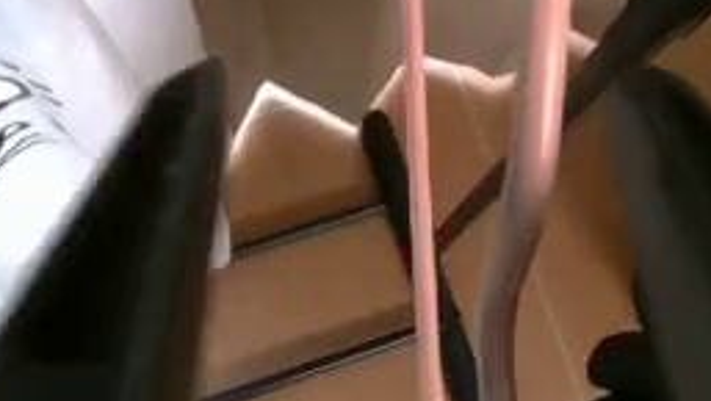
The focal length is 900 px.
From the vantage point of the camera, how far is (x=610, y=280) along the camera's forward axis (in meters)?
1.189

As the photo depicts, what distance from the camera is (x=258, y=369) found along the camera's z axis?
1133mm

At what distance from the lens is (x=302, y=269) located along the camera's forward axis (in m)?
1.166

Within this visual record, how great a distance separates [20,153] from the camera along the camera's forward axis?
51.5cm

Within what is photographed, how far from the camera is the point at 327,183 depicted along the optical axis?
1195mm

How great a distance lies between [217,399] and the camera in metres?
1.109

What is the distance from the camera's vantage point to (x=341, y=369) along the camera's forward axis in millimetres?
1140

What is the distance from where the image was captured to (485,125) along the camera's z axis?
4.022ft

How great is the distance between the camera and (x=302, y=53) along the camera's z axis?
1032 mm

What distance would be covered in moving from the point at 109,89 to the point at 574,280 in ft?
2.863

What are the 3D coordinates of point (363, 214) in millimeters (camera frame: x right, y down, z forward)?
(14, 17, 1181)

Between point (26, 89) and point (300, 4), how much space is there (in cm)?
51.5

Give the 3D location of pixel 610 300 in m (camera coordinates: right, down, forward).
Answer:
(0.333, 0.128, 1.181)

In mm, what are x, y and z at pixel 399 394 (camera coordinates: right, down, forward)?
(58, 238, 1138)
